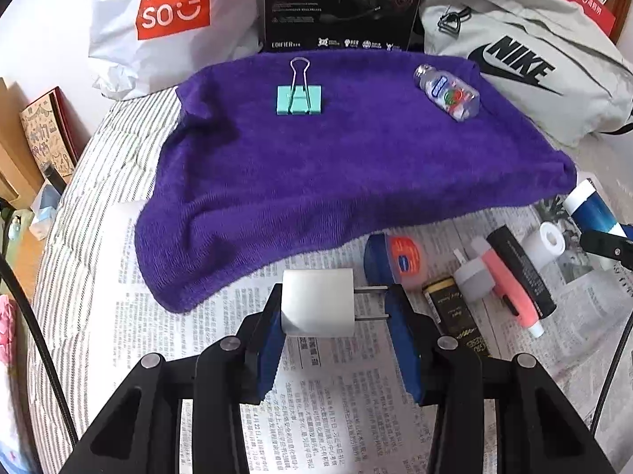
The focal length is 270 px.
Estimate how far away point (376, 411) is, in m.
0.120
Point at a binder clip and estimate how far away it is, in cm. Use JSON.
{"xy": [299, 97], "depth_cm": 23.5}
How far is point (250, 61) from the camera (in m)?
0.244
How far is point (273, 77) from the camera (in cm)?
25.6
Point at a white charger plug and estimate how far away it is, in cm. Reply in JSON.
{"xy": [317, 302], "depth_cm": 10.0}
